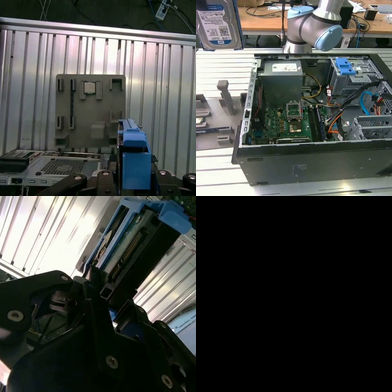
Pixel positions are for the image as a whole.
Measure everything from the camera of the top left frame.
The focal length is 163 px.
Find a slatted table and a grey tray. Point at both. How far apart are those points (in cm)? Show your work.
Slatted table: pixel (187, 102), depth ≈ 51.5 cm
Grey tray: pixel (91, 110), depth ≈ 48.5 cm
Offset across the image ≈ 30.1 cm
Depth offset = 51.5 - 48.5 = 3.0 cm
Total distance = √(offset across the image² + depth offset²) = √(30.1² + 3.0²) = 30.2 cm
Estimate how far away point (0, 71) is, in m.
0.476
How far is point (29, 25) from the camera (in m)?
0.486
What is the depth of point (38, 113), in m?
0.482
